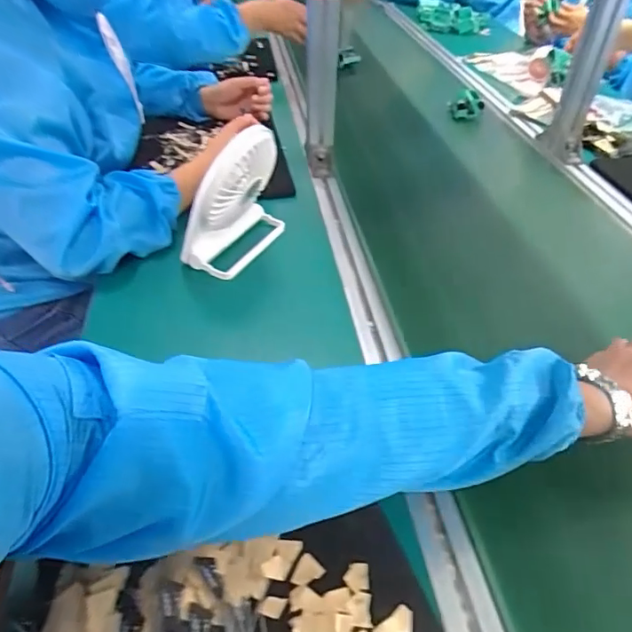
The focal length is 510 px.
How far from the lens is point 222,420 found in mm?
283

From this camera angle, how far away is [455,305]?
90.4 cm

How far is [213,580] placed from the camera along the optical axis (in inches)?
13.37

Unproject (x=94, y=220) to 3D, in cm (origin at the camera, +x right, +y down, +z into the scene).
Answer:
(-26.6, -11.4, 60.8)

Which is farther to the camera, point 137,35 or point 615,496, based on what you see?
point 137,35

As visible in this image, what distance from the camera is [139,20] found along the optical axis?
1025 mm

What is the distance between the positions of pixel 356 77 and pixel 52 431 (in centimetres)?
127.3

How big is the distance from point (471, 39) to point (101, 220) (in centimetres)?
151.6

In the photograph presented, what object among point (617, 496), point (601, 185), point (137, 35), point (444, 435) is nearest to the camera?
point (444, 435)

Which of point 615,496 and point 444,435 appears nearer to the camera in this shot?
point 444,435

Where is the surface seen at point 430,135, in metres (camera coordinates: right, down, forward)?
(0.244, -0.384, 1.078)

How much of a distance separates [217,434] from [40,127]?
502 mm

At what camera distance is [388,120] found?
3.687 ft

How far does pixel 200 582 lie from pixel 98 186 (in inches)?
19.25

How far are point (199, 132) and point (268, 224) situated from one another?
0.337 meters

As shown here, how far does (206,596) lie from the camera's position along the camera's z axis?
0.333 m

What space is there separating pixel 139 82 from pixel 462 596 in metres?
1.012

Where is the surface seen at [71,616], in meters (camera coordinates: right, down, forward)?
(-0.152, 0.187, 0.316)

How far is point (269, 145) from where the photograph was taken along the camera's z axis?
0.591 metres

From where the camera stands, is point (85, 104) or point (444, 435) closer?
point (444, 435)

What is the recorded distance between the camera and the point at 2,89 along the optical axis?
585 millimetres

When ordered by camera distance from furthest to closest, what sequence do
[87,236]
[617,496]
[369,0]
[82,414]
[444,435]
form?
[369,0] → [87,236] → [617,496] → [444,435] → [82,414]

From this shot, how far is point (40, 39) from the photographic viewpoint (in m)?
0.630
